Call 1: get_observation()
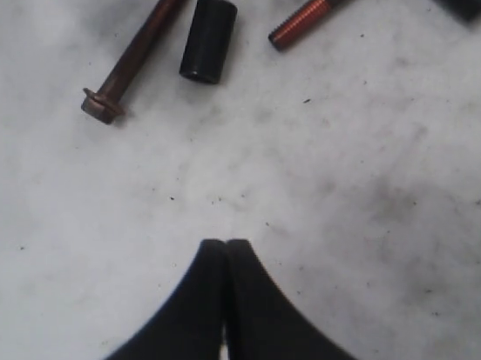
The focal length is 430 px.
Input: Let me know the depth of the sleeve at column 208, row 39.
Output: Measured from the camera, the sleeve at column 208, row 39 is 17.2 centimeters away.
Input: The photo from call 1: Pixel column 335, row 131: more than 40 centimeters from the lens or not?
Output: no
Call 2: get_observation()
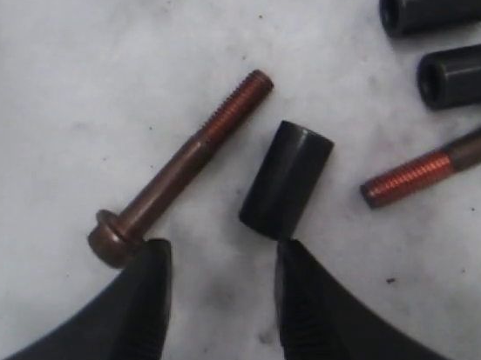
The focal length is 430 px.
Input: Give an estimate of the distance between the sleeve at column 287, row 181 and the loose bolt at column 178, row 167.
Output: From the sleeve at column 287, row 181 to the loose bolt at column 178, row 167 it is 3.4 centimeters.
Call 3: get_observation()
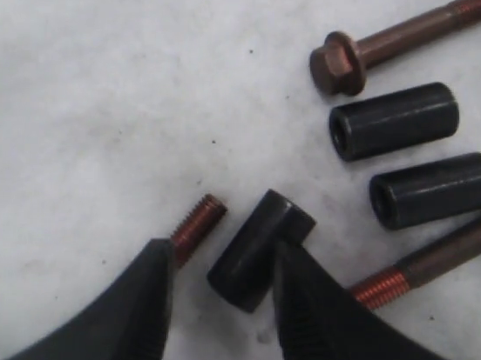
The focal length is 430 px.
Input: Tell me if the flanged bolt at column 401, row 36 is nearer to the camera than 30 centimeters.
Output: yes
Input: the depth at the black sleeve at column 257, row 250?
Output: Looking through the camera, the black sleeve at column 257, row 250 is about 13.0 centimeters away.
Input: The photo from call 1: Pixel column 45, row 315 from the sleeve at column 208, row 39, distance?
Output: The vector from pixel column 45, row 315 to the sleeve at column 208, row 39 has a length of 14.4 centimeters.
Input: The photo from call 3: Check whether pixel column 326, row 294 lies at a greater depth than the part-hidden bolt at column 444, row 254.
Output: no
